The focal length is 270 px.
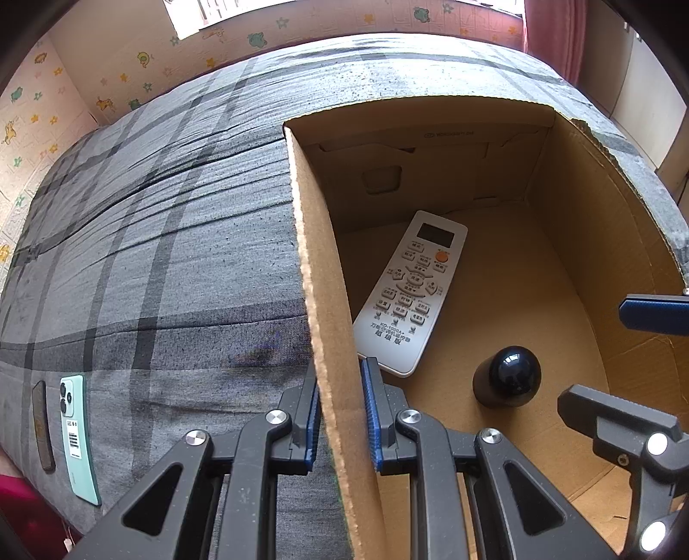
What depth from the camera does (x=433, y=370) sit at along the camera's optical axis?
16.6 cm

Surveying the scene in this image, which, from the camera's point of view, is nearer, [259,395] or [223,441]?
[223,441]

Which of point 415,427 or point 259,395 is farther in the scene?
point 259,395

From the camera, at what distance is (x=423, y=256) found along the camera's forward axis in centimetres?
18.6

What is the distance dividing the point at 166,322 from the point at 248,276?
0.09m

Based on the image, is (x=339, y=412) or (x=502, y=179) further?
(x=502, y=179)

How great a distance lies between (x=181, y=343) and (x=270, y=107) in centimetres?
39.9

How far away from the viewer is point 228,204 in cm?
26.4

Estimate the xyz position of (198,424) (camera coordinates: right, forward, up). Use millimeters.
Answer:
(-110, 168, -98)

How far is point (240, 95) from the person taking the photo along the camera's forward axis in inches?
15.84

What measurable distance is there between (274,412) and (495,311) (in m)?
0.17

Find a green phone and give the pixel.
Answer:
(79, 435)

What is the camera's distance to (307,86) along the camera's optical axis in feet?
1.22

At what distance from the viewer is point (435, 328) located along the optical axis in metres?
0.18

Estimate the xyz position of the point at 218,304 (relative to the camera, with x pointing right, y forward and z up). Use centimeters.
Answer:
(-10.3, 21.0, -0.5)

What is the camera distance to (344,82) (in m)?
0.36

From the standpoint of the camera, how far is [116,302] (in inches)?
8.93

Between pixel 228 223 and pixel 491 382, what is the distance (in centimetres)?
26.7
